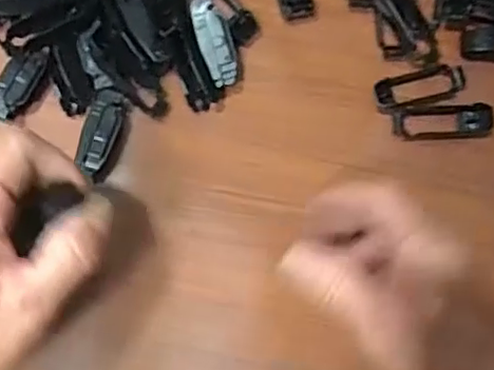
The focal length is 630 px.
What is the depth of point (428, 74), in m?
0.36
